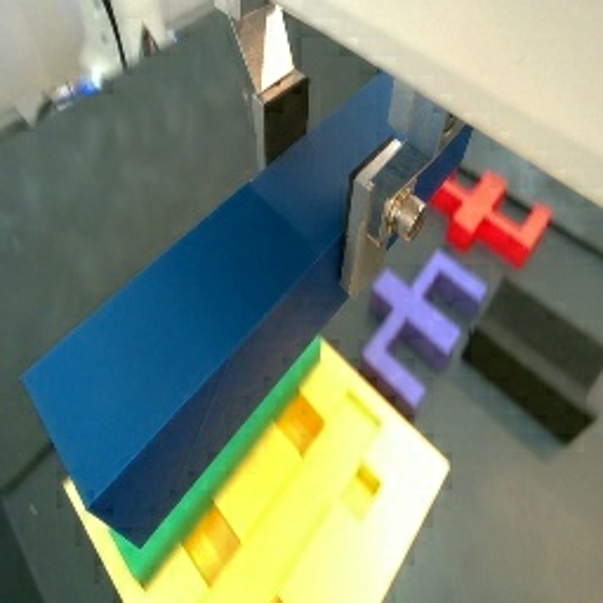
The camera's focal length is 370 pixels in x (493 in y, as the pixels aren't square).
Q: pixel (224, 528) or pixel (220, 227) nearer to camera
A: pixel (220, 227)
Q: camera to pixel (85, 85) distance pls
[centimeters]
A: 57.7cm
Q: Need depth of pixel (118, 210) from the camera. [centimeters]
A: 40.5cm
